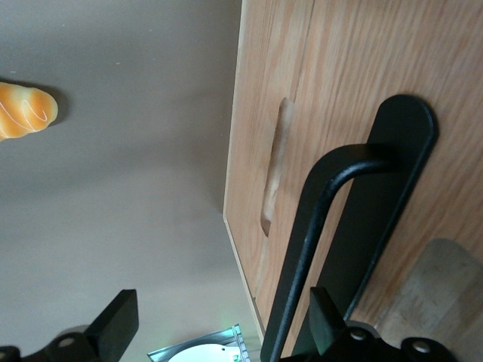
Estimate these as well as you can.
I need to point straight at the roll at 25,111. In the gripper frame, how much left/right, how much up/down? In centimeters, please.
Left: 19.7 cm / up: 10.2 cm
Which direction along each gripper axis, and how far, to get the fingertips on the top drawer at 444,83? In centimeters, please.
Right: 7.7 cm / up: 9.6 cm / back: 5.4 cm
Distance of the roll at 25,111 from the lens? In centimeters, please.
28.0 cm
